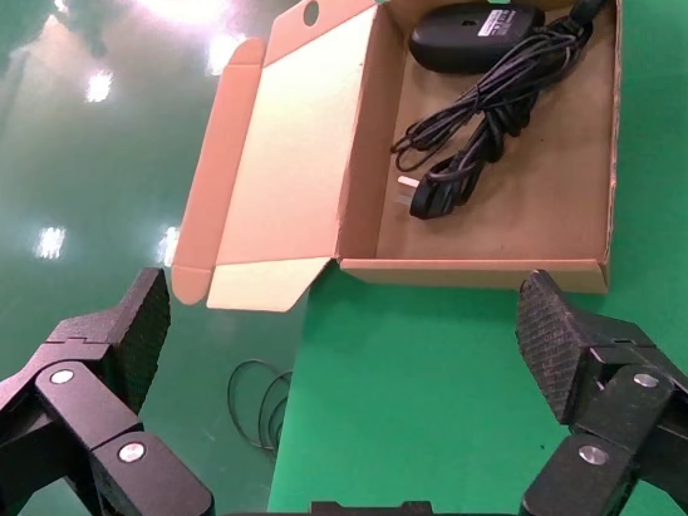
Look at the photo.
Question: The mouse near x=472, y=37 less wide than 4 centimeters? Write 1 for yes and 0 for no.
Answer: 0

